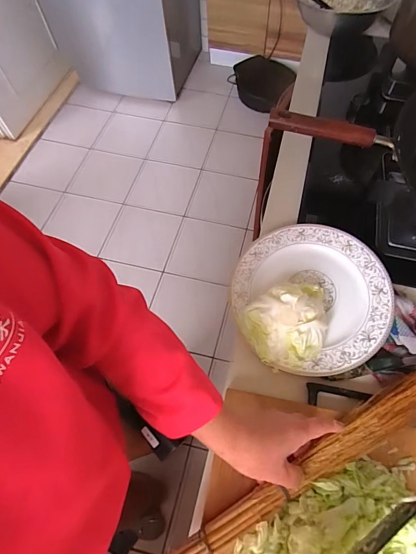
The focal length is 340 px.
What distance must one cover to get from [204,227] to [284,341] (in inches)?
45.87

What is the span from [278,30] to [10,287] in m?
2.217

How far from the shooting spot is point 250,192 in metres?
1.743

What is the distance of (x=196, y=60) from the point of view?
2.240 metres

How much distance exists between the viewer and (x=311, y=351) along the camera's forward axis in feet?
1.575

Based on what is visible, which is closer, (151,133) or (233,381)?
(233,381)

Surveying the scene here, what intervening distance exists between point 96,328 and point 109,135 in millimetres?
1866

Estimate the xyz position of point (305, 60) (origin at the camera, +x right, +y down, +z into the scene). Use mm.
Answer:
(287, -631, 952)

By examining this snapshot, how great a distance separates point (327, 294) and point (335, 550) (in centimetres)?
31.7

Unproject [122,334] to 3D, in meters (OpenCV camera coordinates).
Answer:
(-0.073, 0.050, 0.314)

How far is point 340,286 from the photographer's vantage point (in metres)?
0.540

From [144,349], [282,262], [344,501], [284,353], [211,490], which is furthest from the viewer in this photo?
[282,262]

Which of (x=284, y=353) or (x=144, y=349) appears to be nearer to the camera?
(x=144, y=349)

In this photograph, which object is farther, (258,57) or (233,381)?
(258,57)

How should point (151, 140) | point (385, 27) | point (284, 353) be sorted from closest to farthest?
point (284, 353), point (385, 27), point (151, 140)

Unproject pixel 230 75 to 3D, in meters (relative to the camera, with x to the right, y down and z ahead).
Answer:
(0.151, -1.287, 2.125)

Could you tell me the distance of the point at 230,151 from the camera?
1823 millimetres

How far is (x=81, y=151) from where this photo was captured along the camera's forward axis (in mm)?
1898

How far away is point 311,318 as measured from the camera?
0.473m

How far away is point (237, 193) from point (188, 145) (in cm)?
39.4

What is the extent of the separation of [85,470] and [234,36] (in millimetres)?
2395

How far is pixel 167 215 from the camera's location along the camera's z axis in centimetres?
162.8

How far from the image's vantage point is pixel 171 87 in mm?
2132
